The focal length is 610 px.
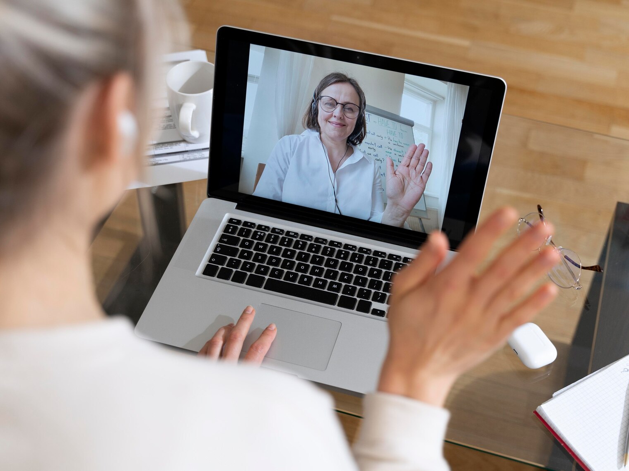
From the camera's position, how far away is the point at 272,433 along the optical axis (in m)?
0.44

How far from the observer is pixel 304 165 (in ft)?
3.40

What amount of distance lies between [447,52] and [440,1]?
0.32 meters

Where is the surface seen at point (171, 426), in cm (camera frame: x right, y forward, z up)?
(-10, 40, -13)

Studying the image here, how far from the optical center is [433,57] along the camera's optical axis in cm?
242

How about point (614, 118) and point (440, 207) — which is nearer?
point (440, 207)

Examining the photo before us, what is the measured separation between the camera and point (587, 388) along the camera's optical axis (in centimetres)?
90

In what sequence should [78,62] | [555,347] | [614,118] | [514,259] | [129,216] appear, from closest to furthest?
[78,62]
[514,259]
[555,347]
[129,216]
[614,118]

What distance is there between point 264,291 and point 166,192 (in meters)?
0.31

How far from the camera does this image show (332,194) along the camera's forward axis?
1.05 m

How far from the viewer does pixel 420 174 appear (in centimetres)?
101

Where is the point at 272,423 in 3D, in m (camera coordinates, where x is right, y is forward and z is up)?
(-0.03, 0.44, -0.13)

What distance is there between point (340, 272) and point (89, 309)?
611 mm

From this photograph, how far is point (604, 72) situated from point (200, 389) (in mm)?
2424

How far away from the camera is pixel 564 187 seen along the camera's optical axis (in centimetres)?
121

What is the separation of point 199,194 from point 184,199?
0.03 m

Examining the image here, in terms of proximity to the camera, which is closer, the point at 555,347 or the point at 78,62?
the point at 78,62

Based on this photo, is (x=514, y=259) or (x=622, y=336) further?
(x=622, y=336)

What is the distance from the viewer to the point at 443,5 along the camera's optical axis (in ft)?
8.50

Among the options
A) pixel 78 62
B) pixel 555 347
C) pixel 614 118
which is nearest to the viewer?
pixel 78 62

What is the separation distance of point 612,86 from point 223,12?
1.59 meters

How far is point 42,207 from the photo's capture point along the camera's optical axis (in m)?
0.38

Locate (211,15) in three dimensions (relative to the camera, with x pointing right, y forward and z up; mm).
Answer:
(-430, 2554, 925)
